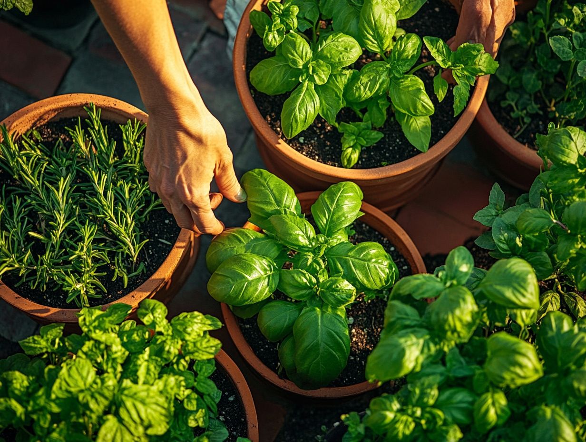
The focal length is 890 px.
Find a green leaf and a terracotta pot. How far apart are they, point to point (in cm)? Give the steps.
Green leaf: pixel (320, 346), depth ≈ 94.2 cm
Terracotta pot: pixel (325, 393), depth ≈ 103.2 cm
Offset in the image plane ≈ 6.8 cm
Depth offset = 103.2 - 94.2 = 9.0 cm
Total distance = √(offset in the image plane² + depth offset²) = √(6.8² + 9.0²) = 11.3 cm
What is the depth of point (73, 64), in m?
1.33
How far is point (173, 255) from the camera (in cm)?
104.5
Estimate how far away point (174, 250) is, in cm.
104.7
